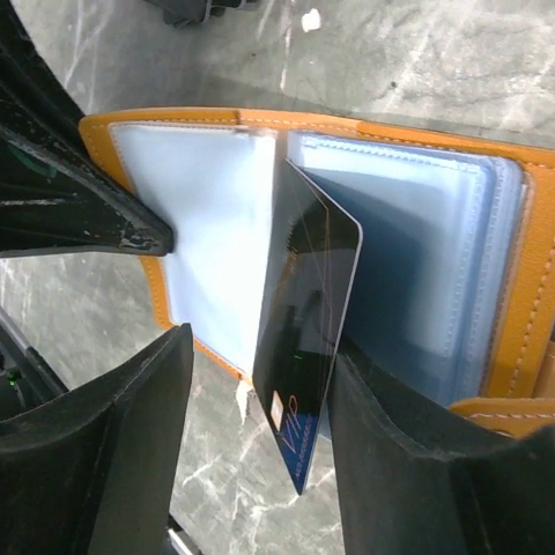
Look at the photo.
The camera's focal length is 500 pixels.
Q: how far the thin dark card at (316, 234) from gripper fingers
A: Roughly 4.0 cm.
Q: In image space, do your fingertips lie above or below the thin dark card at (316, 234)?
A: Below.
